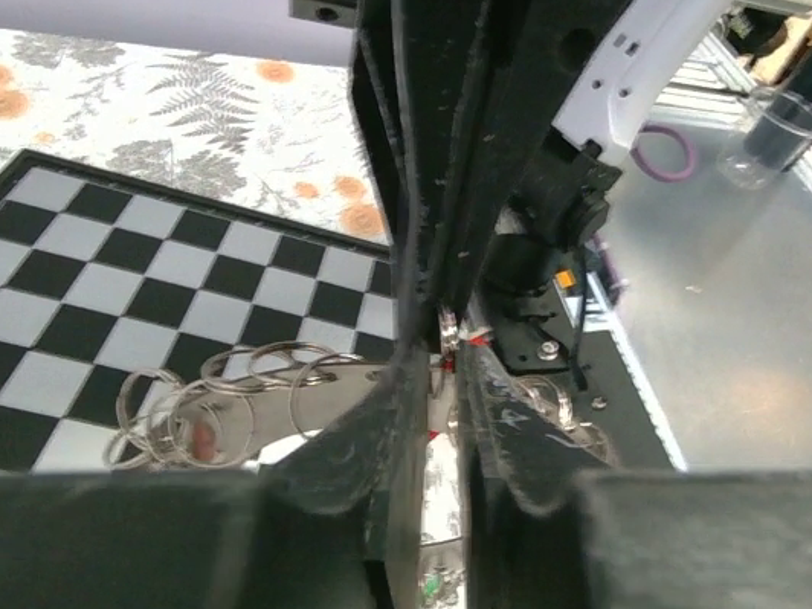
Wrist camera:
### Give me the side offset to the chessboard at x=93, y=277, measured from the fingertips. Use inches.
Left by 9.0in

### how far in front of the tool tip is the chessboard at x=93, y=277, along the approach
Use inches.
Around 7.3in

